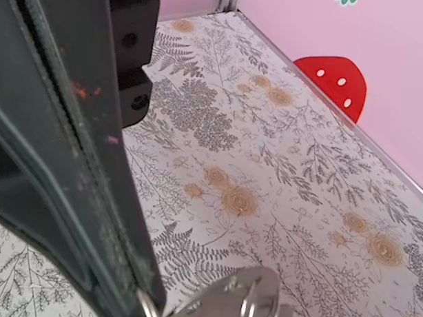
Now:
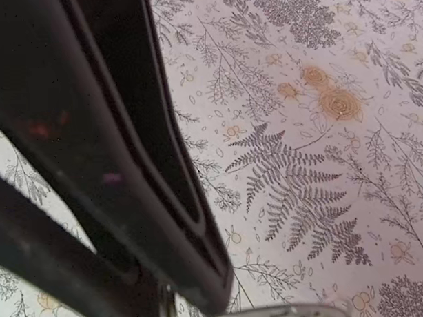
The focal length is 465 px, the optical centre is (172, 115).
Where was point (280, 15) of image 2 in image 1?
[185, 122]
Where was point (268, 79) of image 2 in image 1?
[176, 180]
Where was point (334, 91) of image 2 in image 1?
[234, 189]
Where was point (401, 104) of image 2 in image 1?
[292, 199]
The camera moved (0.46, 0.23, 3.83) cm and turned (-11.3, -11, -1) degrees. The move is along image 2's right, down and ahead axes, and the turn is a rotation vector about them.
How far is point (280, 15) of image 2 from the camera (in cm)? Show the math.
Match in image 1: (185, 122)
Lens distortion: small, but non-square pixels can throw off triangulation
Depth ≈ 57.5 cm
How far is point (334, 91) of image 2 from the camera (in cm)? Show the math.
Match in image 1: (234, 189)
Lens distortion: small, but non-square pixels can throw off triangulation
Depth ≈ 50.6 cm
